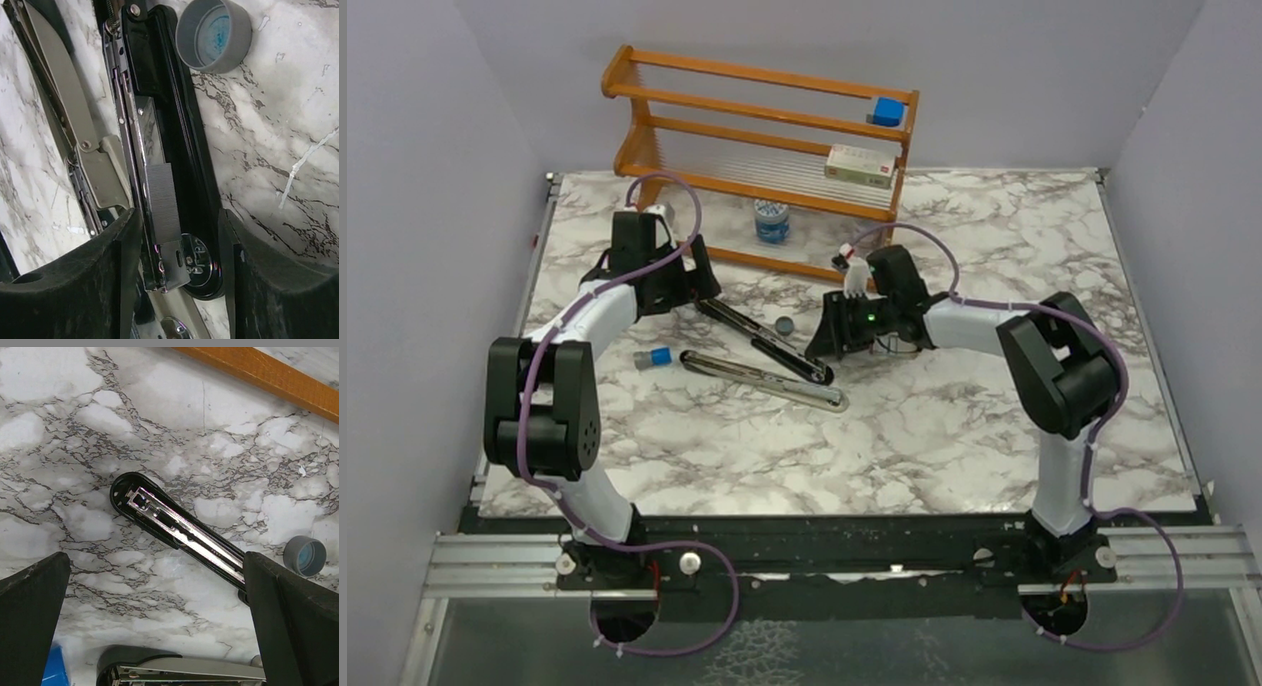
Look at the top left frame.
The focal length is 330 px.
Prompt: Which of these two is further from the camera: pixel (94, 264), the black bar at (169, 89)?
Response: the black bar at (169, 89)

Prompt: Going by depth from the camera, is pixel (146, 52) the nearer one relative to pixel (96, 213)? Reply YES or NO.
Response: YES

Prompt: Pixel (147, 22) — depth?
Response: ~16.6 cm

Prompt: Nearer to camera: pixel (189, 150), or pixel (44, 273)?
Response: pixel (44, 273)

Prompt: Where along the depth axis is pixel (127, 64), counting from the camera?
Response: ~16.2 cm

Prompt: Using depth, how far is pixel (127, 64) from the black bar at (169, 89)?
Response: ~2.4 cm

